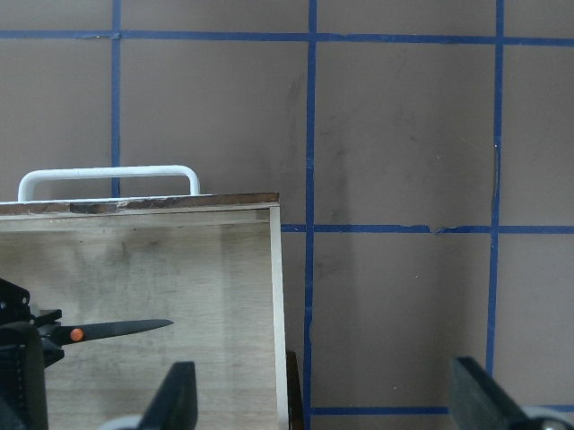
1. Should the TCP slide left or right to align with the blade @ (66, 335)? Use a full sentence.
To reach the blade @ (66, 335), the hand has to go left.
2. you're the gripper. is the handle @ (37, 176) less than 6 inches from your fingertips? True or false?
False
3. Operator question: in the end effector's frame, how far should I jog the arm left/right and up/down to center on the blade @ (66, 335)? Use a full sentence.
The in-plane displacement from the gripper axis to the blade @ (66, 335) amounts to 8.1 inches to the left and 2.6 inches down.
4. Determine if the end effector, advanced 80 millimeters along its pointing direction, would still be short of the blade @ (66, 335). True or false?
True
